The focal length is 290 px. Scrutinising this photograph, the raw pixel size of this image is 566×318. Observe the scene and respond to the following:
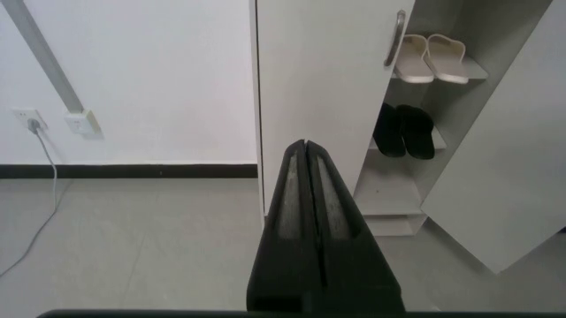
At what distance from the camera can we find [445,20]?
0.737 m

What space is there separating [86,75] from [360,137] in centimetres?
76.3

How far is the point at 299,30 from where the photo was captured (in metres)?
0.459

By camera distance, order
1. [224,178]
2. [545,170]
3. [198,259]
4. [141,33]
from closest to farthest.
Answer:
[545,170] → [141,33] → [198,259] → [224,178]

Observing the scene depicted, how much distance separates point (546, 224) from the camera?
593mm

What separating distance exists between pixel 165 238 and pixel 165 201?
0.143m

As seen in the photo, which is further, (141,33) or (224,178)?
(224,178)

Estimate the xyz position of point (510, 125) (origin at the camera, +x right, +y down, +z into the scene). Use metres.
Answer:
(0.464, -0.072, 0.584)

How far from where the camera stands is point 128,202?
102.6cm

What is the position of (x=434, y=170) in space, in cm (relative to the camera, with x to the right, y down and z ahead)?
(42.9, 2.4, 81.1)

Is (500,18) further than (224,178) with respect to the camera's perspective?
No

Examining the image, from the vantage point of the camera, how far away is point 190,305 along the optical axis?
0.787 m

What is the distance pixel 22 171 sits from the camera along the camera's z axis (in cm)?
106.9

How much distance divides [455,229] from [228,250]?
2.170 feet

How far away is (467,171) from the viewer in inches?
27.48

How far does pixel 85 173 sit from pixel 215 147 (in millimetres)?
512

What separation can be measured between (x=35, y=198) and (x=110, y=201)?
0.276 metres

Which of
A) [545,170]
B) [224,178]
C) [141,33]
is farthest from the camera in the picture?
[224,178]

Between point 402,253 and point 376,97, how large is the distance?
1.948ft

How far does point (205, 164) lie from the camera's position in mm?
1057

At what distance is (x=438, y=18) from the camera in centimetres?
73.5

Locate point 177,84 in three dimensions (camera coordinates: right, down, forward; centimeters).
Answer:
(-30.1, -22.2, 83.5)

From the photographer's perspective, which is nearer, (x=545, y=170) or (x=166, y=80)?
(x=545, y=170)
